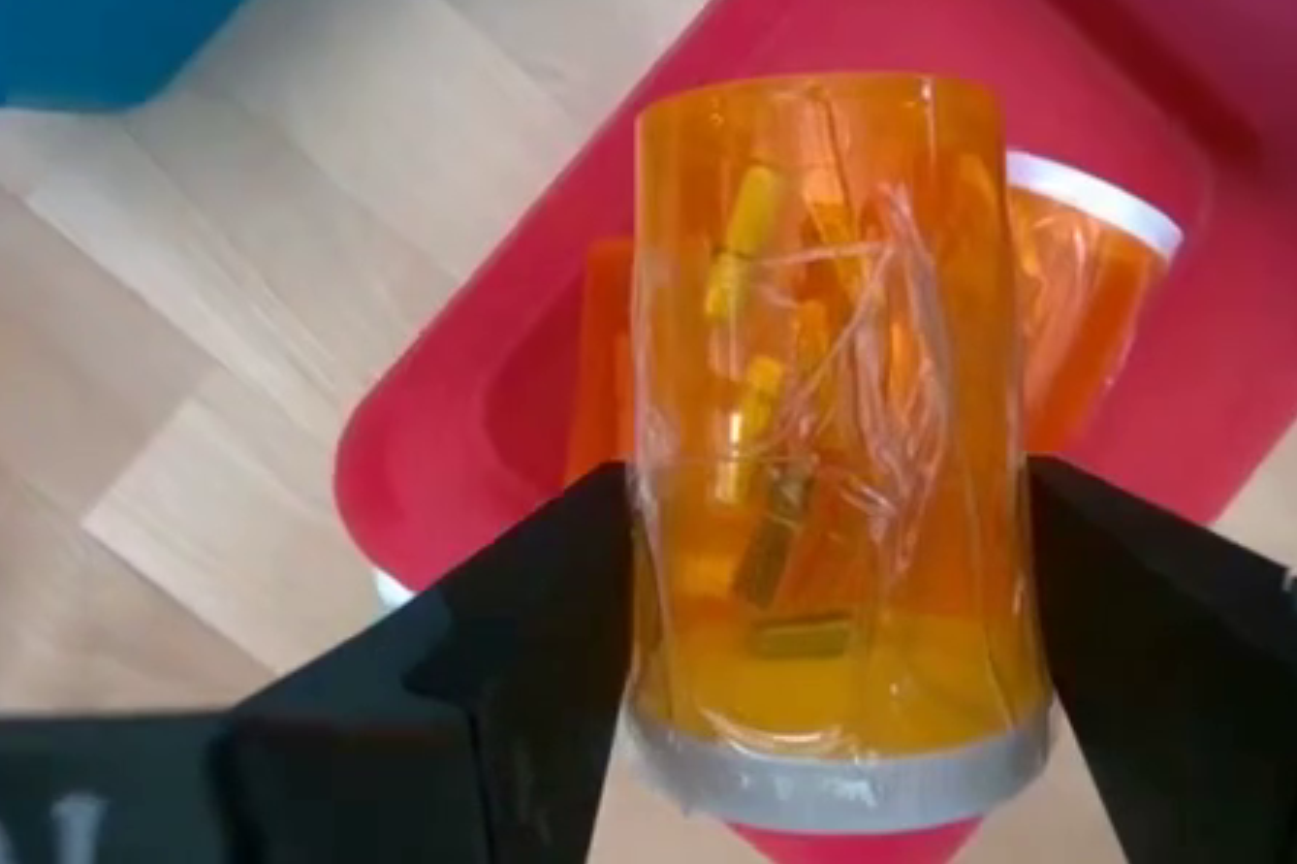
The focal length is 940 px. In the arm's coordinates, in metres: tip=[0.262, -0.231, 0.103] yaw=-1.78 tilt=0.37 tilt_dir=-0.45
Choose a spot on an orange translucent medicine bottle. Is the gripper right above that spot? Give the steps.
Orange translucent medicine bottle: pixel (838, 699)
Spot straight below the gripper: (842, 502)
Offset right in the image ~ -0.006 m
Offset up in the image ~ -0.012 m
Image right, in the arm's axes = (cos(yaw), sin(yaw)) = (cos(-1.78), sin(-1.78)) = (-0.208, -0.978)
Image up, in the arm's axes = (-sin(yaw), cos(yaw)) = (0.978, -0.208)
Move = offset right * image right + offset up * image up = -0.006 * (-0.208, -0.978) + (-0.012) * (0.978, -0.208) = (-0.010, 0.008) m
New position = tip + move = (0.262, -0.231) + (-0.010, 0.008) = (0.252, -0.223) m
Distance to move = sqrt((-0.010)**2 + 0.008**2) = 0.013 m
Lined up (within 0.02 m)? 0.013 < 0.02, so yes
